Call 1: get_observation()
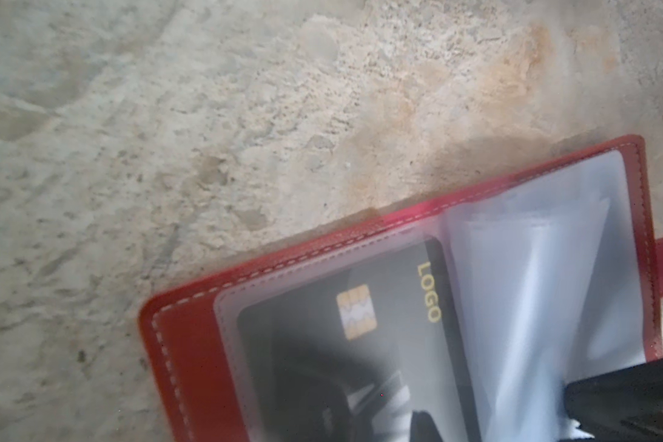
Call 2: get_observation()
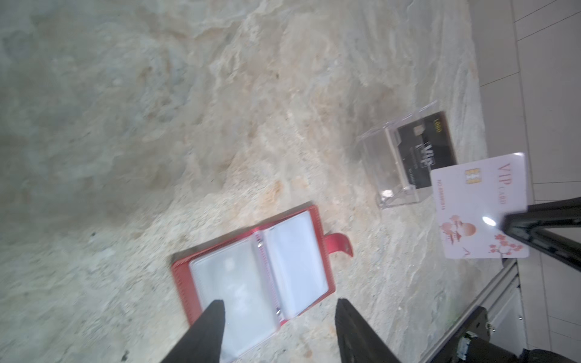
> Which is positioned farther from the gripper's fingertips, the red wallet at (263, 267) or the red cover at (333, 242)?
The red cover.
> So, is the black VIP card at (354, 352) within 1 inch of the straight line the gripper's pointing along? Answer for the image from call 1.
Yes.
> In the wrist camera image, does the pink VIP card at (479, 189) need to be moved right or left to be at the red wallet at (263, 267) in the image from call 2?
Left.
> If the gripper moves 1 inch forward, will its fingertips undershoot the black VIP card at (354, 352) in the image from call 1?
No.
